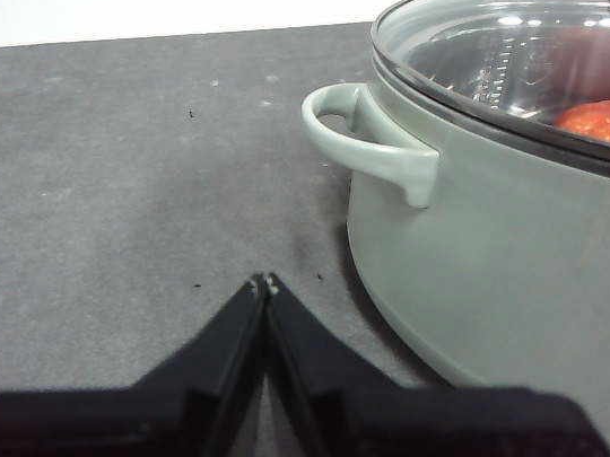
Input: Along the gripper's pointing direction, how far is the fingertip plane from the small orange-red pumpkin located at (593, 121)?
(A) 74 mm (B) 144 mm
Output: (B) 144 mm
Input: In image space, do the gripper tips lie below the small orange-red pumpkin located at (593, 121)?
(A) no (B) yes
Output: (B) yes
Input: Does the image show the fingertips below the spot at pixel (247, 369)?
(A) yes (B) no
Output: (B) no
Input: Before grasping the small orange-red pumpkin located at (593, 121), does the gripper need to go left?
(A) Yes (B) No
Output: (B) No
